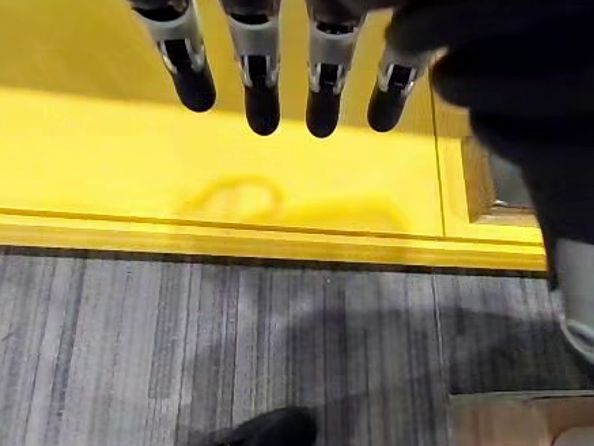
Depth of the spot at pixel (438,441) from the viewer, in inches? approximately 22.7 in
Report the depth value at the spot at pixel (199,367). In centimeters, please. approximately 57.5 cm
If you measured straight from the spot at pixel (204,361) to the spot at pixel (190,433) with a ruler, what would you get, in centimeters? approximately 9.5 cm
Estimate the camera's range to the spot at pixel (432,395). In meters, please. approximately 0.596 m
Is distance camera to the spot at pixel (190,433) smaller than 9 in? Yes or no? no
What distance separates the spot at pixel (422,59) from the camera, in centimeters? approximately 12.4 cm
